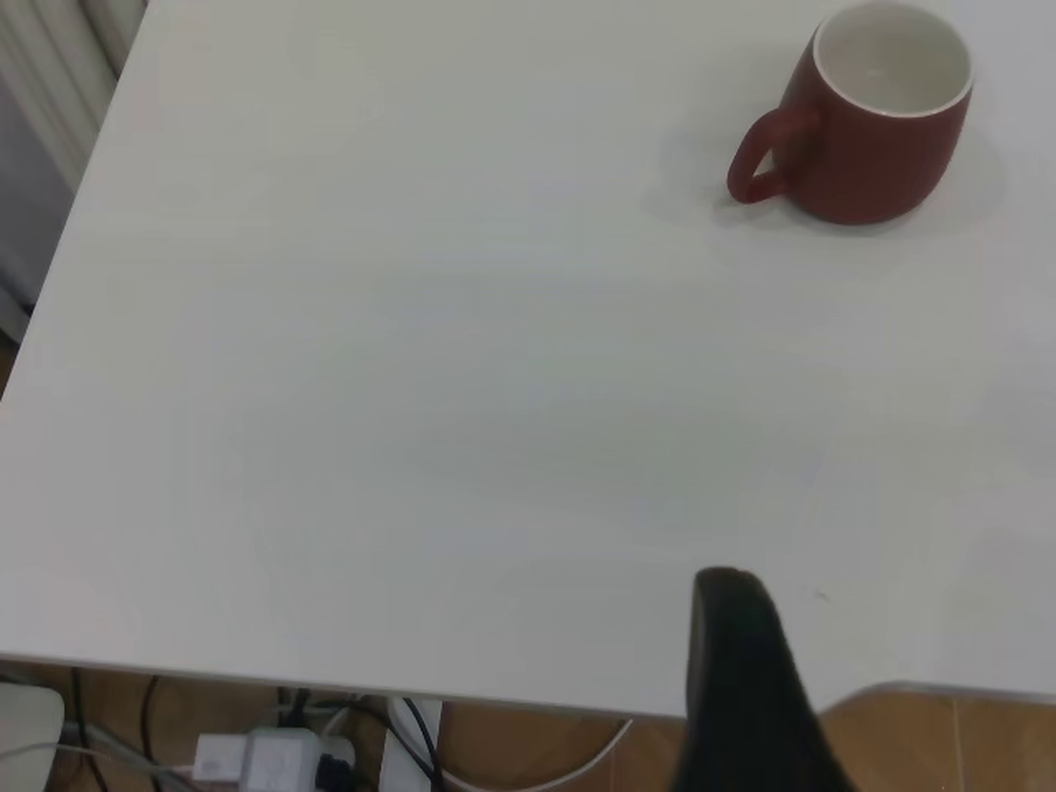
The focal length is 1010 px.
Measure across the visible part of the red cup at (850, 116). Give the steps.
Real size: about 9.7 cm
Endpoints: (791, 77), (941, 177)
Apparent size = sqrt((941 - 791)^2 + (177 - 77)^2) = 180 px
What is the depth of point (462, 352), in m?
0.530
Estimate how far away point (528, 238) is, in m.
0.562
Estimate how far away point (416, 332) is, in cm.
53.5
